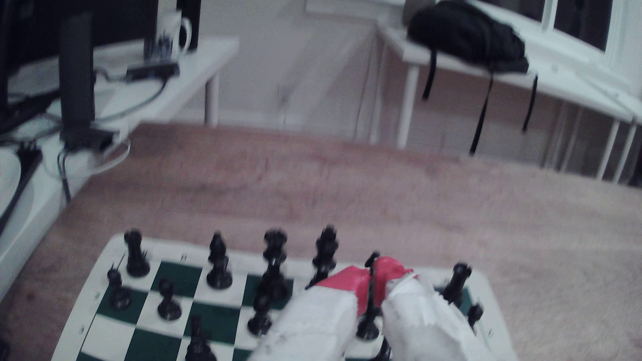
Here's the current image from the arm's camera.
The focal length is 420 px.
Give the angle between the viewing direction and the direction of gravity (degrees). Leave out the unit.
61

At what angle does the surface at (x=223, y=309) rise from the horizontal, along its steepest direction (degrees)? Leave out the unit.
0

